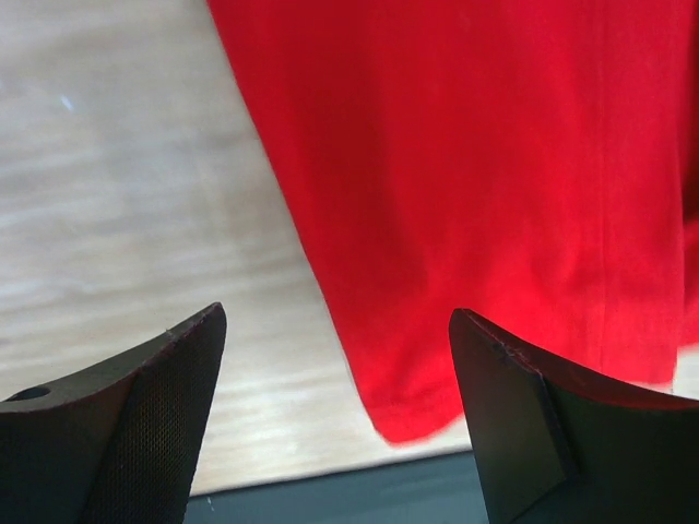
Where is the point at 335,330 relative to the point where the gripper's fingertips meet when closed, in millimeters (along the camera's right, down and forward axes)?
(-3, 9, 31)

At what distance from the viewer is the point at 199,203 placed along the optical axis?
0.15 m

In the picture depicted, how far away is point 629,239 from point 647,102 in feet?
0.17

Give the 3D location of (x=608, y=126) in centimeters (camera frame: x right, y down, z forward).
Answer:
(8.8, -4.7, 14.5)

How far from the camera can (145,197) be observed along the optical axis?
150 mm

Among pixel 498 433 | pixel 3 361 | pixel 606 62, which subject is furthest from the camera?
pixel 3 361

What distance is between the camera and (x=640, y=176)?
15.3cm

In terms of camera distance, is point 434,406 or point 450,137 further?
point 434,406

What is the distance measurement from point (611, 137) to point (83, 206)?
0.611ft

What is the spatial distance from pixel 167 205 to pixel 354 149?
2.72 inches

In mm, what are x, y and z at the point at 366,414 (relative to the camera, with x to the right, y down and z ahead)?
(8, 72, 205)

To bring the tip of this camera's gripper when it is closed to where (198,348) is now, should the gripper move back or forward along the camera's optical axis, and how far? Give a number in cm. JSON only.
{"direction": "back", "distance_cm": 2.9}

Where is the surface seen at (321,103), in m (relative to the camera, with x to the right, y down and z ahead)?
(-0.009, -0.052, 0.138)

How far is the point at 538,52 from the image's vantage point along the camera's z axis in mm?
134

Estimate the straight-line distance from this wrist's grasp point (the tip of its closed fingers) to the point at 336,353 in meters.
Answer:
0.04

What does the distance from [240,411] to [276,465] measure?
4.2 centimetres

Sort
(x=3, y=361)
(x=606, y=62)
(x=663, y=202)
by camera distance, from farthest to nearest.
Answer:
(x=3, y=361) → (x=663, y=202) → (x=606, y=62)

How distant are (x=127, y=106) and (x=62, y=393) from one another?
9.9 cm

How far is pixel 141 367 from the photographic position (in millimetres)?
89

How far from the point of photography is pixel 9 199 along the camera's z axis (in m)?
0.15

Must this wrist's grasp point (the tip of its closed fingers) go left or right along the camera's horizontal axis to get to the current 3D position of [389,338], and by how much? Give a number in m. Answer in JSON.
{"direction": "right", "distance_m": 0.020}

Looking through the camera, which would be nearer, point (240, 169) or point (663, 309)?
point (240, 169)

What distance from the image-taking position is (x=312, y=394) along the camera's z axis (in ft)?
0.65

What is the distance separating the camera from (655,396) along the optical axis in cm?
7.3

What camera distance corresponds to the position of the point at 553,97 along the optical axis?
0.460ft

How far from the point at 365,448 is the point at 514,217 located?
135 mm

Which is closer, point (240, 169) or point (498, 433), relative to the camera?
point (498, 433)
